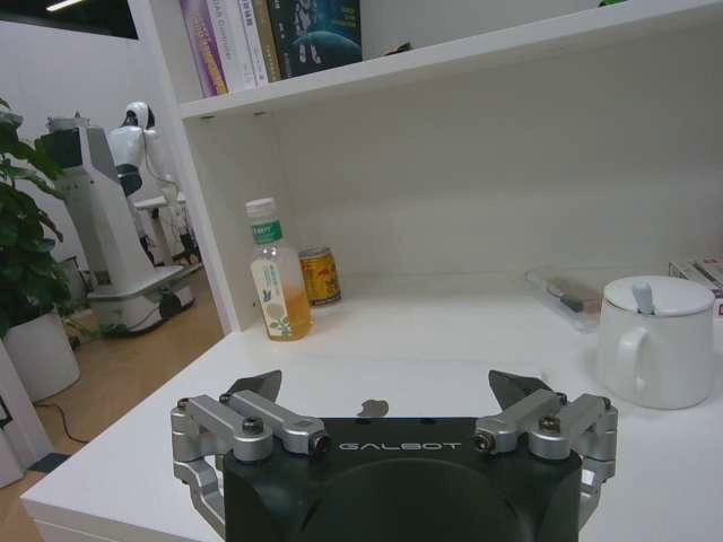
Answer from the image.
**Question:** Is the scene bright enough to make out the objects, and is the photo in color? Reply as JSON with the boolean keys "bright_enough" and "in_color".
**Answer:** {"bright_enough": true, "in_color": true}

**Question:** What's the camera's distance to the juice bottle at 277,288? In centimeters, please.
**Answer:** 62 cm

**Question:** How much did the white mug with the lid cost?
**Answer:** I can't tell the mug's price from the photo.

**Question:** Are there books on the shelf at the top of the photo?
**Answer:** Yes, there are.

